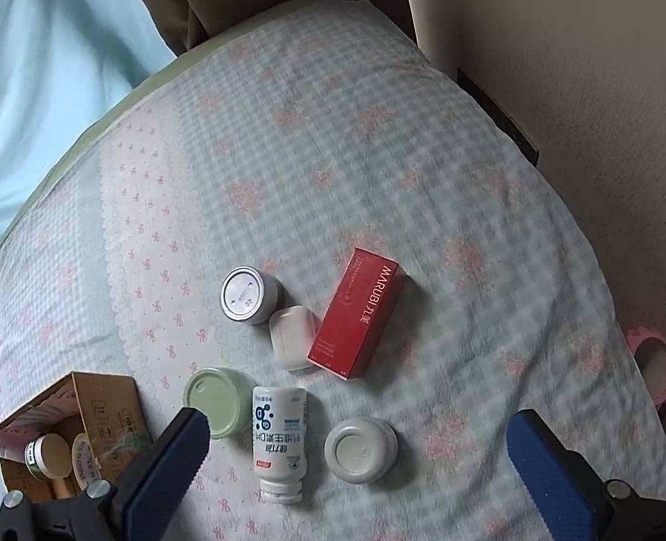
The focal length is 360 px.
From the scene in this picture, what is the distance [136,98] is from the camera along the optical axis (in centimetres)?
55.5

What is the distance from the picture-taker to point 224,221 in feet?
1.300

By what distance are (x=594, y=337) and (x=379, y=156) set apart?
28.1cm

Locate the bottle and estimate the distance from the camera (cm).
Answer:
(278, 440), 26.9 cm

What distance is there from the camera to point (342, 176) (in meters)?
0.366

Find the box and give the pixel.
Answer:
(83, 426)

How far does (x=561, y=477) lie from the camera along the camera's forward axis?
0.211 ft

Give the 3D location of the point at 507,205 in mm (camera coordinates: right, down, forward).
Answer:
(167, -68, 309)

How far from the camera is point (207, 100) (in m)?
0.479

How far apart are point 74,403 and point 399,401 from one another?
0.400 m

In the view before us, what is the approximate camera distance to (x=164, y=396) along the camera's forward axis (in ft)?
1.176

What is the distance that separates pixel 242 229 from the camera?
0.385 metres

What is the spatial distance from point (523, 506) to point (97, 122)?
0.938 meters

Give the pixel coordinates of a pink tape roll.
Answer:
(654, 368)

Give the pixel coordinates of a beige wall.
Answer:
(642, 91)

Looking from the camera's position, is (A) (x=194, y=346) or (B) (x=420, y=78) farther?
(B) (x=420, y=78)

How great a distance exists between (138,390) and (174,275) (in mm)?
151

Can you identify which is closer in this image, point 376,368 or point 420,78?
point 376,368

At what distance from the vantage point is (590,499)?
0.171ft

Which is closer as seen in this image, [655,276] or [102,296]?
[655,276]

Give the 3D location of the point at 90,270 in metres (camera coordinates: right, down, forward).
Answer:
(-0.373, -0.012, 0.451)
